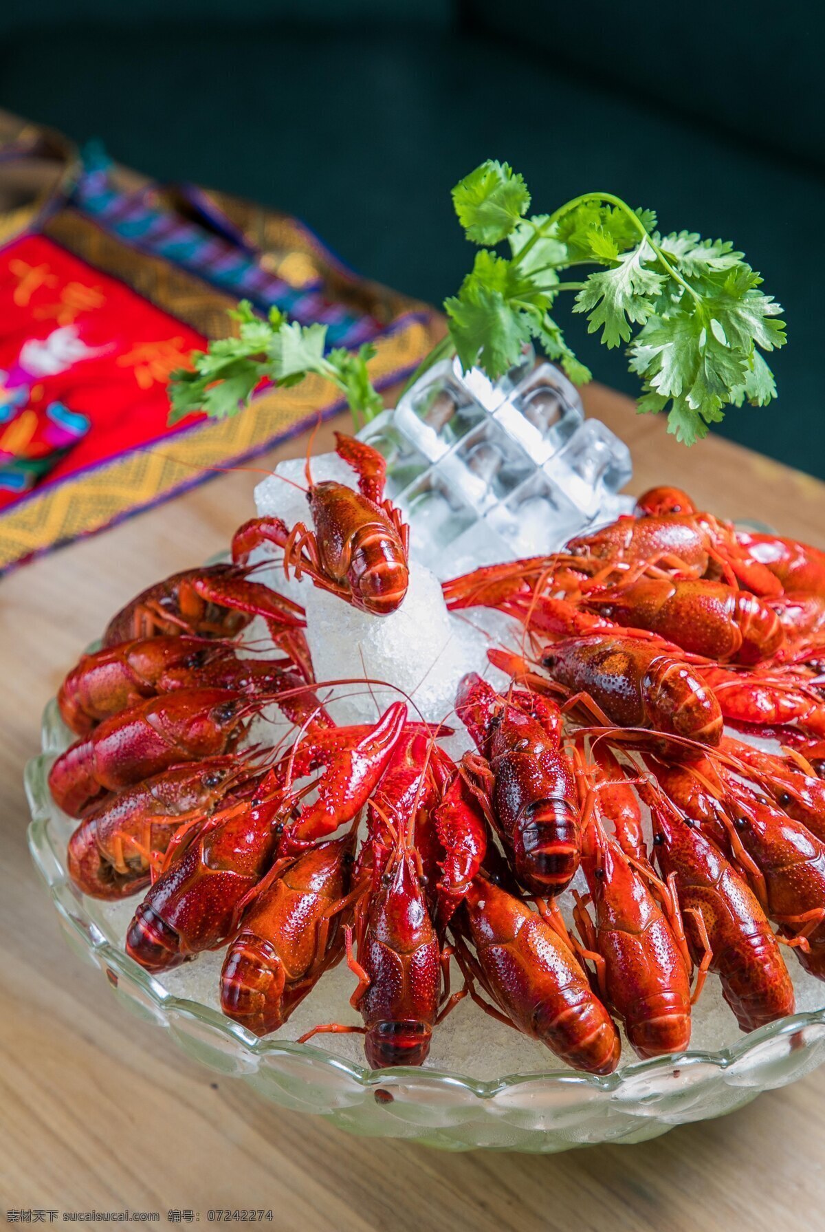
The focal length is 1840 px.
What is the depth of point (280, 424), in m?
0.869
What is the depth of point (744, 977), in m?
0.529
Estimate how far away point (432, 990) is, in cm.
52.0
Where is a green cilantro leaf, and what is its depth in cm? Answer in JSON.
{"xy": [272, 365], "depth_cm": 64.7}
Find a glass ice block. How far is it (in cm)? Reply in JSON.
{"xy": [499, 459], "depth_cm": 67.0}
